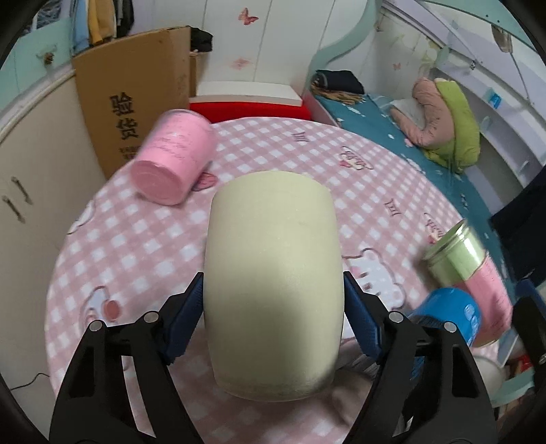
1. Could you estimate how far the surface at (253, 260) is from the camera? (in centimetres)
Its depth is about 8.7 centimetres.
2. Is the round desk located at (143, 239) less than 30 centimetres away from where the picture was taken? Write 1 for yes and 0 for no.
1
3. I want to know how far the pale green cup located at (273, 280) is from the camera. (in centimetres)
Maybe 8.3 centimetres.
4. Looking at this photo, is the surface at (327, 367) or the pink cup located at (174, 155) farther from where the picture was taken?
That's the pink cup located at (174, 155).
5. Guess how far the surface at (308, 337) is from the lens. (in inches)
It's about 3.0 inches away.
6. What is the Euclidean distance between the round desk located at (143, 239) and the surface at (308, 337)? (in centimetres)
Straight line: 14.7 centimetres.
